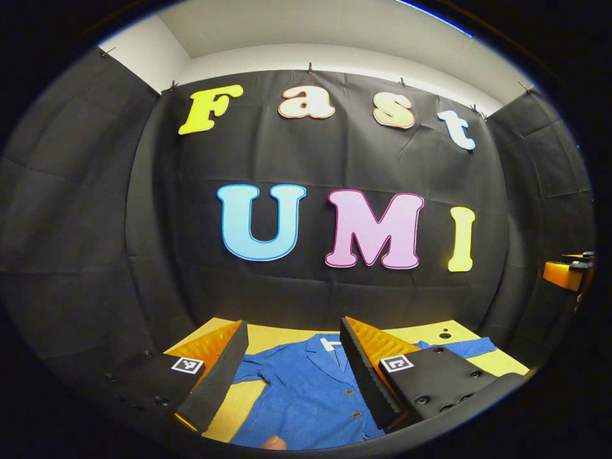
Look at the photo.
- What's the distance to the point at <419, 324> from the camera position, in inches? No need to be exact.
- About 27 in from the camera.
- distance from camera to the point at <447, 220>, in inches? No need to be exact.
- The camera is 26 in from the point at <447, 220>.
- For this image, determine the depth of the point at <167, 346>. (in inches) No need to be exact.
- Somewhere near 28 in.
- please estimate depth for the point at <158, 239>
(in inches) No need to be exact.
- 31 in from the camera.
- Let me know the depth of the point at <408, 116>. (in inches) No need to be exact.
- Looks like 27 in.
- Let me know the depth of the point at <331, 310>. (in inches) No need to be exact.
- Approximately 29 in.
- Where along the depth axis is the point at <270, 280>, counting from the camera, in inches? No need to be exact.
- Approximately 30 in.
